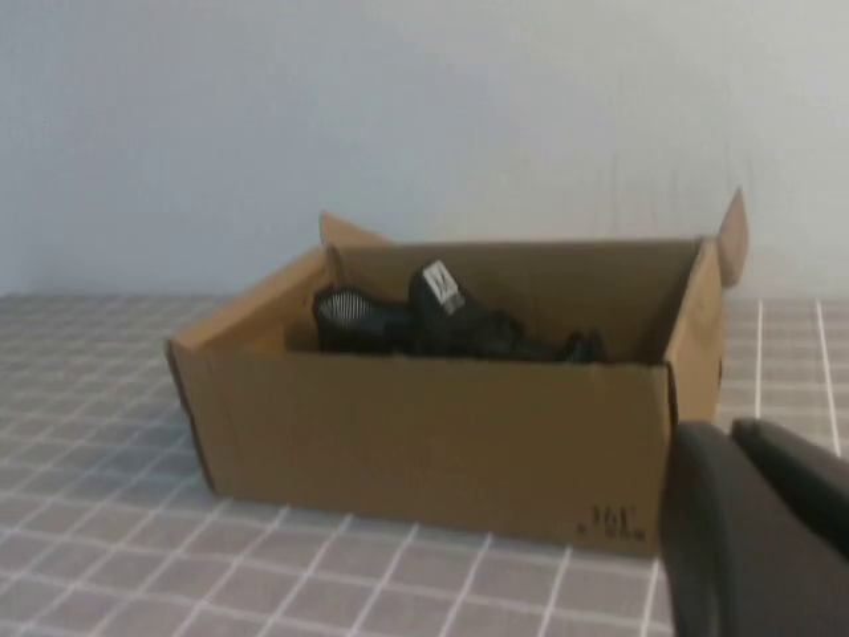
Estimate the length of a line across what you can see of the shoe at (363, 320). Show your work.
Physical span ≈ 7.6 cm
Edge pixels: (315, 320), (411, 320)
Apparent span = 411 - 315 = 96 px
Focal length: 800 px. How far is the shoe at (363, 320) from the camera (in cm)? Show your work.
Distance = focal length × physical span / apparent span = 800 × 7.6 / 96 = 63.3 cm
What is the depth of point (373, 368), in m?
0.456
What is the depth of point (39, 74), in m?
0.933
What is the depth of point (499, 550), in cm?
46.8
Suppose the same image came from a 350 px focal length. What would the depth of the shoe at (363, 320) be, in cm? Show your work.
Distance = focal length × physical span / apparent span = 350 × 7.6 / 96 = 27.7 cm
